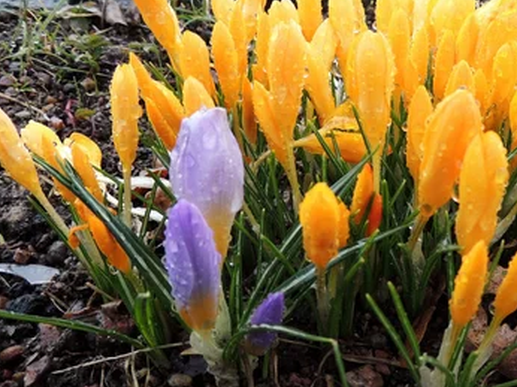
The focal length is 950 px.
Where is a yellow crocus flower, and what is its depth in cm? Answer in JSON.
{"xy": [446, 148], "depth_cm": 28.0}
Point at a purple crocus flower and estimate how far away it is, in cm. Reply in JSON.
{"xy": [209, 171], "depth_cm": 28.2}
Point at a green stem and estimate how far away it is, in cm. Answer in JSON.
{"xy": [127, 196], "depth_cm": 33.6}
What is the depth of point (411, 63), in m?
0.34
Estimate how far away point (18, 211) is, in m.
0.41
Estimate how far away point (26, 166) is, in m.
0.33
